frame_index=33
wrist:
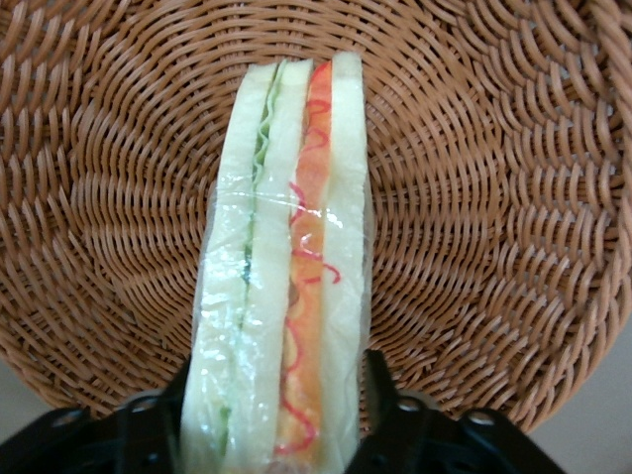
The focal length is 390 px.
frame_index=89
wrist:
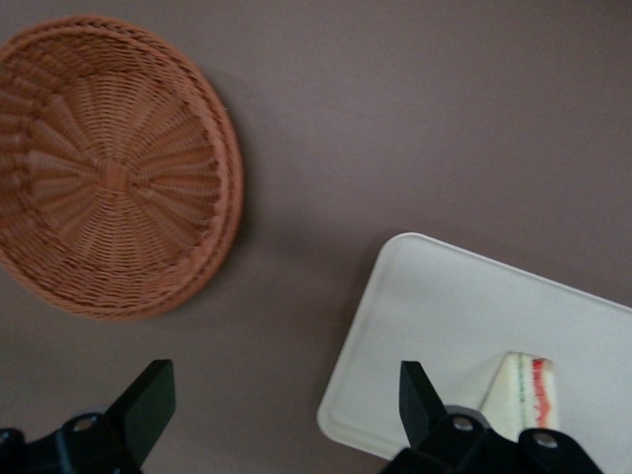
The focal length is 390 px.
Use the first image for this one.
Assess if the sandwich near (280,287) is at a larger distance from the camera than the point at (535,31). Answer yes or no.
no
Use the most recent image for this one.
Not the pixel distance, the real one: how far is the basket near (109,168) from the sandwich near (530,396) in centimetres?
51.3 centimeters
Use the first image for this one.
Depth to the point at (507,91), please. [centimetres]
15.6 centimeters
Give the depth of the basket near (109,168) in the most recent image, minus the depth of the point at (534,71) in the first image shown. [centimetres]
27.3 centimeters
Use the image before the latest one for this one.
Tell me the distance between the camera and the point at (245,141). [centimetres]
13.4 centimeters
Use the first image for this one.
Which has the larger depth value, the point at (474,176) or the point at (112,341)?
the point at (112,341)
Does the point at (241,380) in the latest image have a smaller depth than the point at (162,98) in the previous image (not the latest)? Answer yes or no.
no
